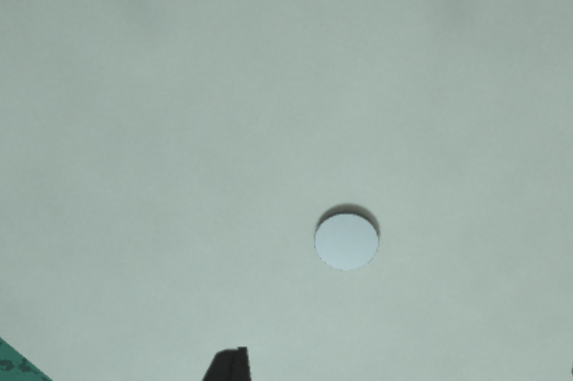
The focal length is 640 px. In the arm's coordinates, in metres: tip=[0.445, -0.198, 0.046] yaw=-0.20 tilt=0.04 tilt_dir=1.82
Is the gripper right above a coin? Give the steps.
Coin: pixel (346, 240)
Spot straight below the gripper: (394, 206)
Error right in the image ≈ -0.015 m
Error up in the image ≈ -0.010 m
Image right, in the arm's axes = (cos(yaw), sin(yaw)) = (cos(-0.20), sin(-0.20)) = (0.980, -0.199)
Image up, in the arm's axes = (-sin(yaw), cos(yaw)) = (0.199, 0.980)
Move = error right × image right + error up × image up = -0.015 × (0.980, -0.199) + (-0.010) × (0.199, 0.980) = (-0.017, -0.007) m
New position = tip + move = (0.445, -0.198) + (-0.017, -0.007) = (0.428, -0.205) m
Length of the move = √((-0.017)² + (-0.007)²) = 0.018 m
Lined up (within 0.02 m)? 0.018 < 0.02, so yes
